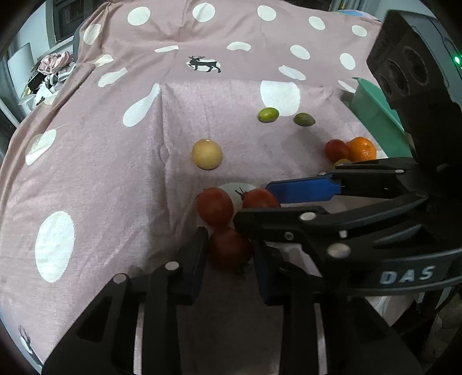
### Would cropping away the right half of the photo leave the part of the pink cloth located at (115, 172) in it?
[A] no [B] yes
[B] yes

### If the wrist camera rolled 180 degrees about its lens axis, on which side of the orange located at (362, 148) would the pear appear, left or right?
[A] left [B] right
[B] right

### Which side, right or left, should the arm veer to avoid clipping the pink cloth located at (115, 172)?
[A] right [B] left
[A] right

